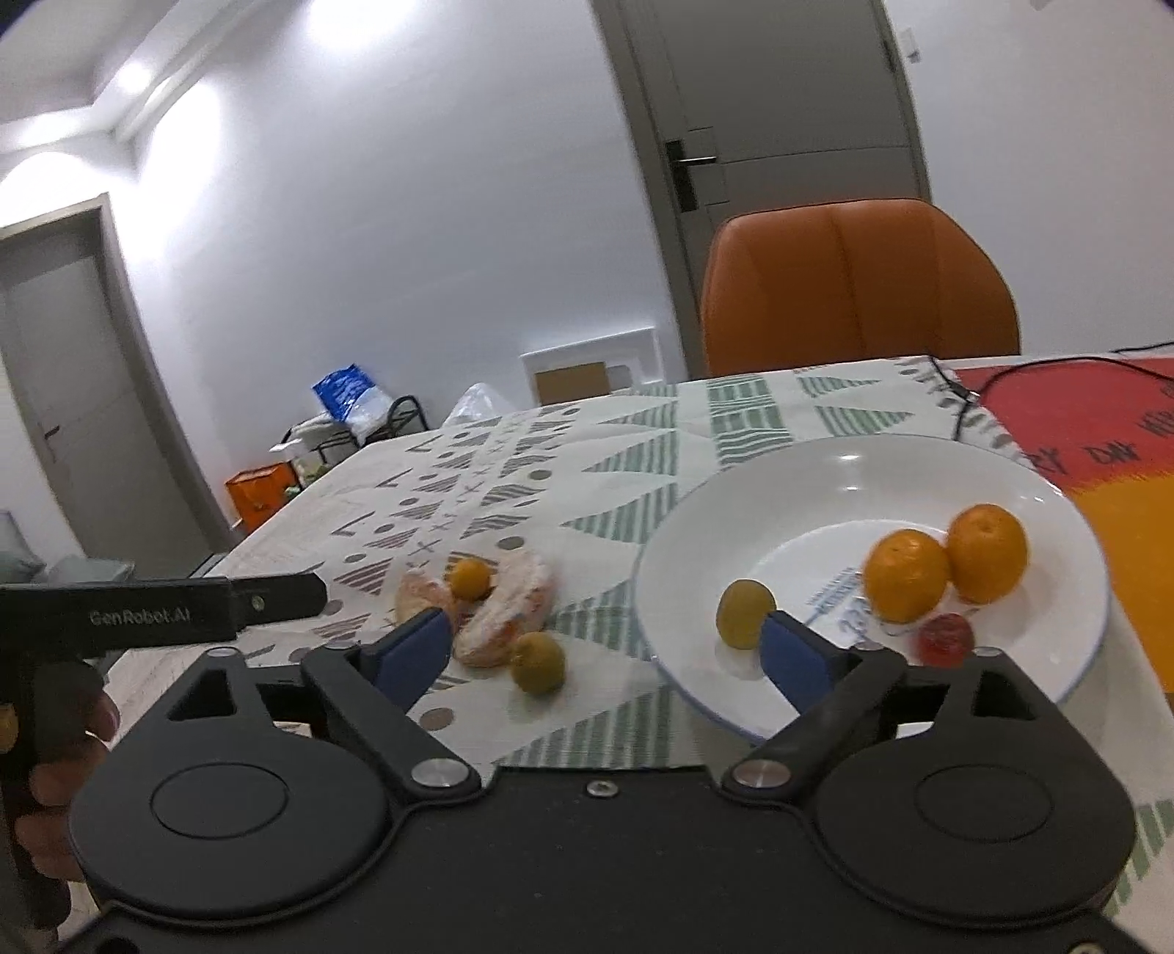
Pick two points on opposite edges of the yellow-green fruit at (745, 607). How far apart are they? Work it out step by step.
Real span: about 2.8 cm
Endpoints: (728, 643), (759, 582)
Apparent span = sqrt((759 - 728)^2 + (643 - 582)^2) = 68 px
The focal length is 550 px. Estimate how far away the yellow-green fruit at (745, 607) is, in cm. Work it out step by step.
Depth = focal length * real span / apparent span = 550 * 2.8 / 68 = 22.6 cm
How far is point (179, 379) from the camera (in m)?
2.123
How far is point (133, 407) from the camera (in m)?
1.937
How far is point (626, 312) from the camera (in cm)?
170.2
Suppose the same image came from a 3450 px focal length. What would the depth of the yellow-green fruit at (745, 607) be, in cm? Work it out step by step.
Depth = focal length * real span / apparent span = 3450 * 2.8 / 68 = 142.1 cm
